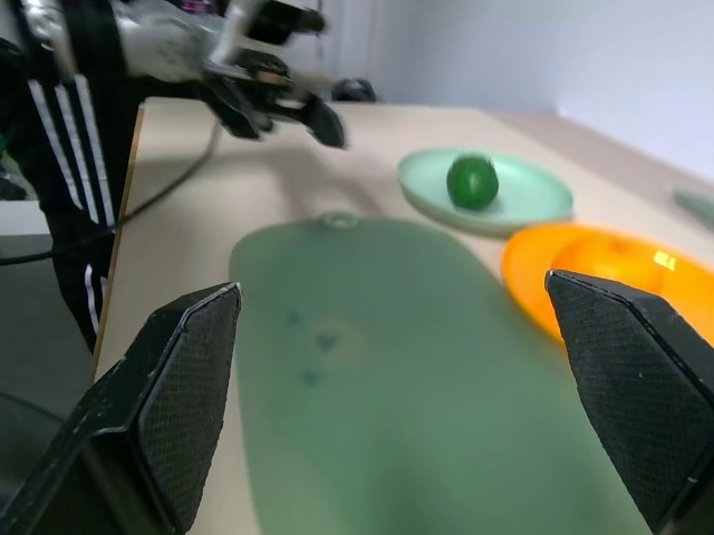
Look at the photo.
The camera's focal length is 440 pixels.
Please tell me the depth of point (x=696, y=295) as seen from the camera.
362 millimeters.

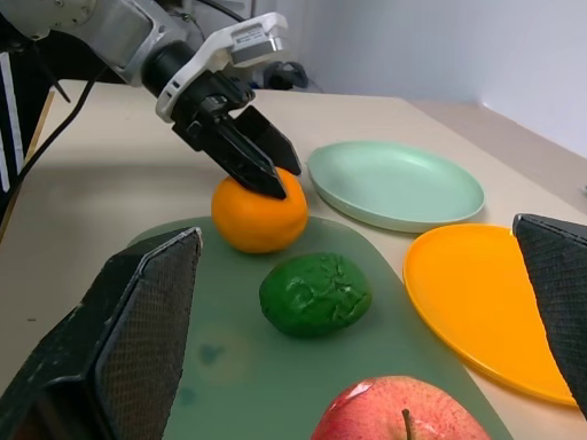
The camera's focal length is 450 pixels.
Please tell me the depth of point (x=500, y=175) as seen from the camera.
602 millimeters.

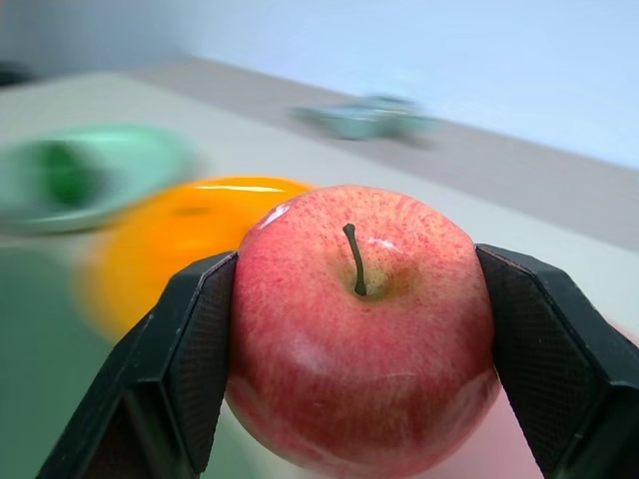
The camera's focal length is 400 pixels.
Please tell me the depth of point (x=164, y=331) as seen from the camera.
62 millimeters.

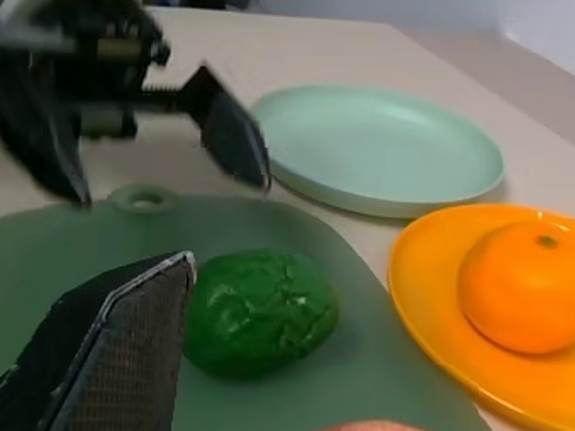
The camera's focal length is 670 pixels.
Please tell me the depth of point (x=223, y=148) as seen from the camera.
336 millimeters.

